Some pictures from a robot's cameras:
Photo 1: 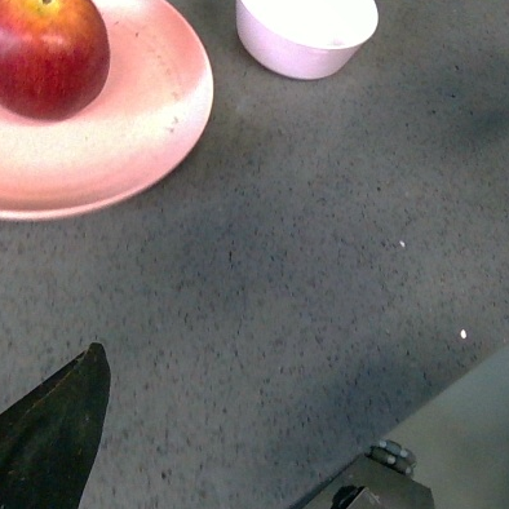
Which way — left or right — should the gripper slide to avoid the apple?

Right

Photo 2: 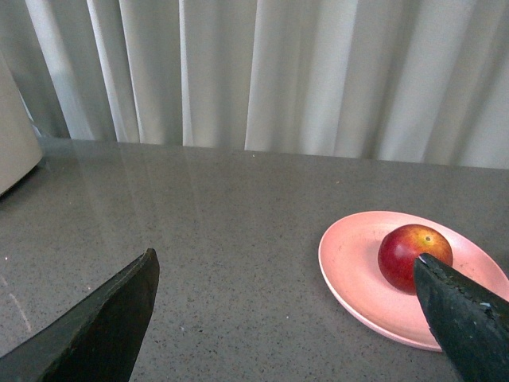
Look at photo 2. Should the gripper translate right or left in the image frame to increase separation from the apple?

Left

